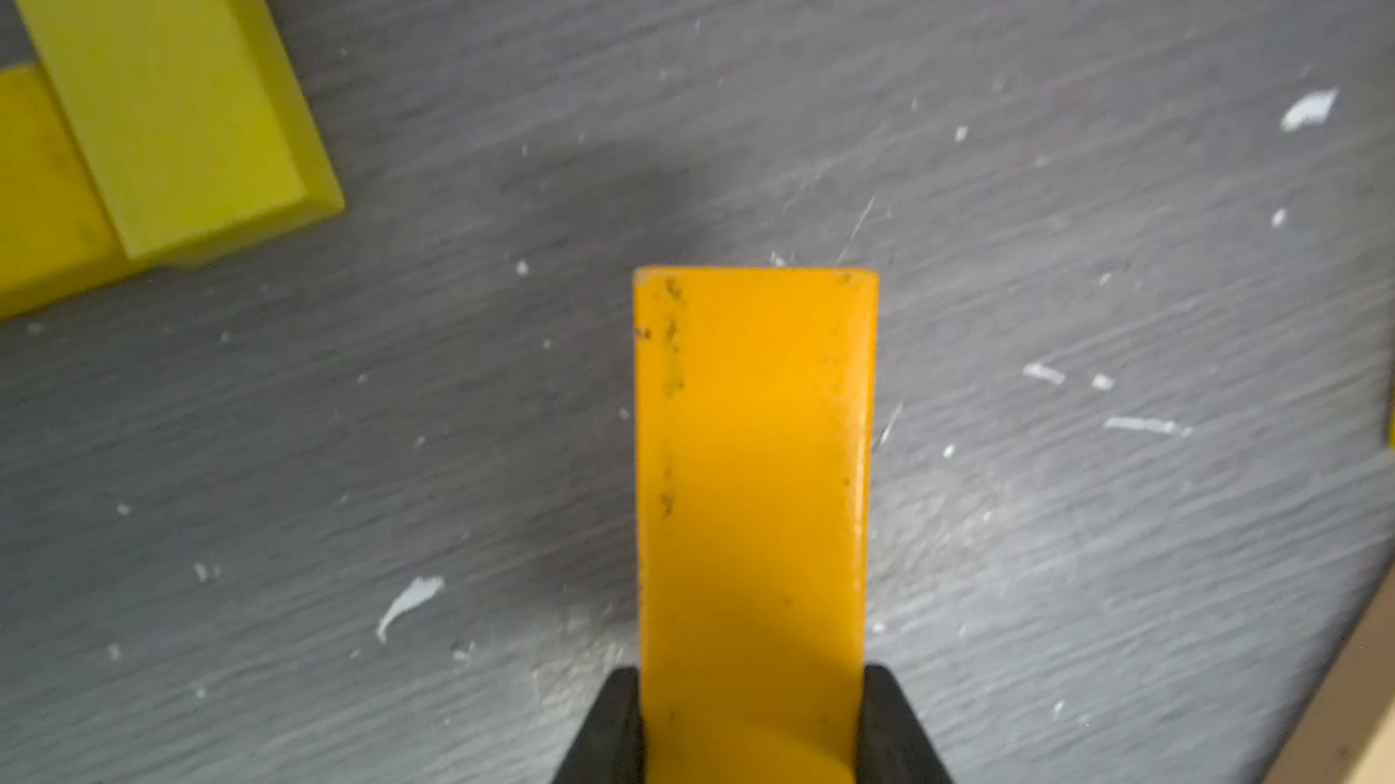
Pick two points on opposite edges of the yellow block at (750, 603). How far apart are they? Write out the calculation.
Physical size: about 2.7 cm
Opposite edges: (641, 603), (863, 603)
Size in the image = 863 - 641 = 222 px
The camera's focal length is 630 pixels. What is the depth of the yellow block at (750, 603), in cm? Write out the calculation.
Distance from the camera = focal length * physical size / size in the image = 630 * 2.7 / 222 = 7.7 cm
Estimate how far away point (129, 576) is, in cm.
11.7
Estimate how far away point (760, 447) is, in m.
0.074
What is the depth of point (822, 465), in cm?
7.4
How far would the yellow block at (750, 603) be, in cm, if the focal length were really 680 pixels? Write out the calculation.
Distance from the camera = focal length * physical size / size in the image = 680 * 2.7 / 222 = 8.3 cm
